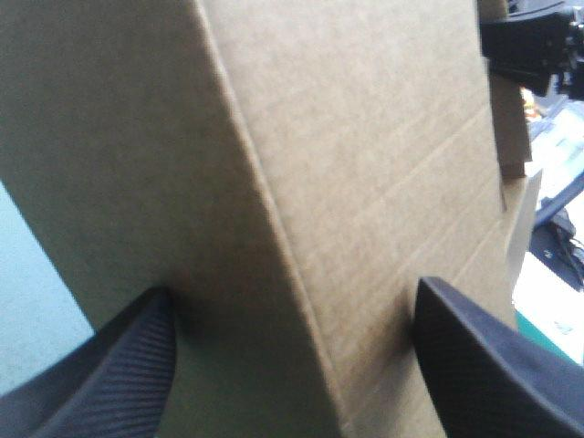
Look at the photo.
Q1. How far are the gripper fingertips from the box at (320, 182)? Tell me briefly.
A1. The distance separating the box at (320, 182) from the fingertips is 42 millimeters.

